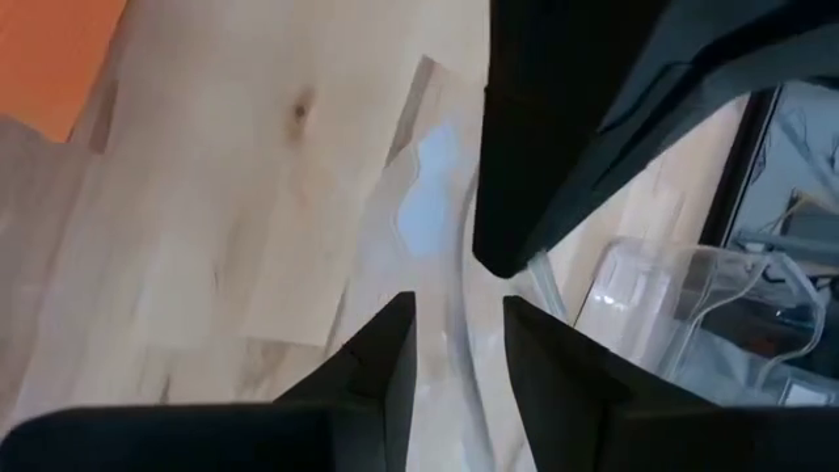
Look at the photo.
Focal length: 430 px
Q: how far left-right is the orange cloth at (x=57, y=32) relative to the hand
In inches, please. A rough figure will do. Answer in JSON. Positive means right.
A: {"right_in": -5}
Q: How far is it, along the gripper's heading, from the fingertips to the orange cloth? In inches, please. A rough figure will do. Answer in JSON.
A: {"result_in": 2}
